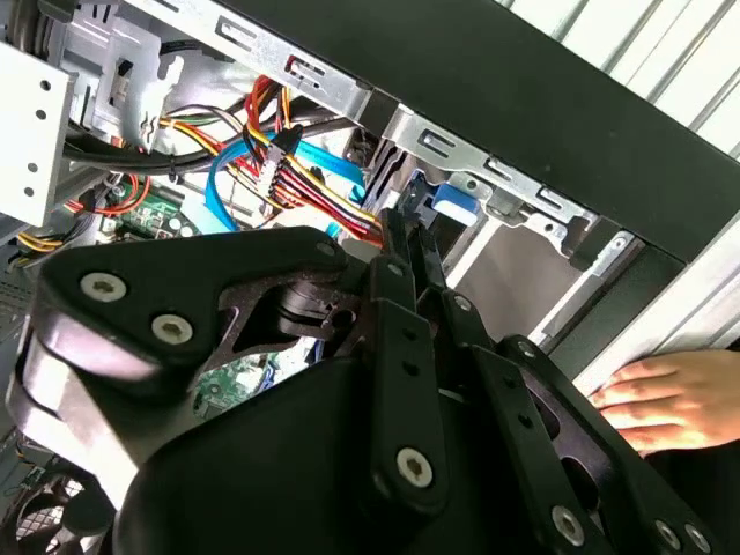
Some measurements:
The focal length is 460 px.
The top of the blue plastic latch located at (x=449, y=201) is 165 mm above the table.
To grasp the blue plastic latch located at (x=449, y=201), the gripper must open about 11 mm.
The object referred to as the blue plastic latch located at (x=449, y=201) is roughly 17 mm long.
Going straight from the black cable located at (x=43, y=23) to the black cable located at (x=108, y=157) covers 92 mm.
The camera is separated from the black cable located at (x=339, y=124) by 242 mm.
